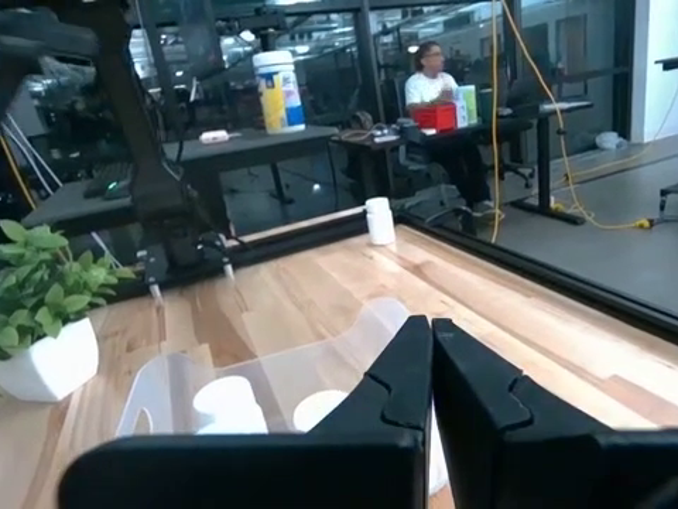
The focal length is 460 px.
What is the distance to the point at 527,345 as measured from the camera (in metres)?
0.41

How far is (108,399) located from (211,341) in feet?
0.38

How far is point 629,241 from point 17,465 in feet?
9.95

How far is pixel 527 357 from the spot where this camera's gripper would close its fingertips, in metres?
0.33

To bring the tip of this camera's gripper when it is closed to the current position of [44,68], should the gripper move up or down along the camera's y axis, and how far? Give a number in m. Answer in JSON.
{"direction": "up", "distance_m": 0.170}

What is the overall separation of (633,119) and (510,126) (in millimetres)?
2048

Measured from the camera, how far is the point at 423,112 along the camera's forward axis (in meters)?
2.62

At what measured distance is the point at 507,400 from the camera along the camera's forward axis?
63 mm

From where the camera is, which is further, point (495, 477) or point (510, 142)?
point (510, 142)

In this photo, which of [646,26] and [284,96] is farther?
[646,26]

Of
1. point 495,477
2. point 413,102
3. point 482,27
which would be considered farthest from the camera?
point 482,27

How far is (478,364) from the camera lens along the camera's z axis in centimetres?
7.6

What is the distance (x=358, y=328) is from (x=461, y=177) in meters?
2.64

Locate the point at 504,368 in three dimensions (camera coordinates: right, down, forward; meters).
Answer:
(0.028, 0.019, 0.074)

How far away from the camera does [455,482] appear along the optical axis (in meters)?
0.08

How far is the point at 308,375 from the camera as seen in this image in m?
0.44

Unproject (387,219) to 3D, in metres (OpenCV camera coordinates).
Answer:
(0.081, -0.056, 0.740)

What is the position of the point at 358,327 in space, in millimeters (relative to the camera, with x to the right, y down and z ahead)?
(22, 80, 505)

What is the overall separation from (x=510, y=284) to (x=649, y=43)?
15.129ft

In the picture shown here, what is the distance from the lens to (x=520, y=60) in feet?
11.04

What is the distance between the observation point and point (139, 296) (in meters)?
0.72

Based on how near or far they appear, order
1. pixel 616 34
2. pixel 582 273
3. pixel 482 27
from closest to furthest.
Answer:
pixel 582 273 < pixel 482 27 < pixel 616 34

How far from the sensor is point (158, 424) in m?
0.34

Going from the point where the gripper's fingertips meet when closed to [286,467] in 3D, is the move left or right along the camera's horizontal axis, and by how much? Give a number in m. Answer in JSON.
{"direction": "left", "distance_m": 0.028}

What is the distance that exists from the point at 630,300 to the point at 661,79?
4.76 m

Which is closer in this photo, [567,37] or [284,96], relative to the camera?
[284,96]

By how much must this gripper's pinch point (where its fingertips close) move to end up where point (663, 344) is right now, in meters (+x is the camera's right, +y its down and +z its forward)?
(0.261, 0.060, 0.263)
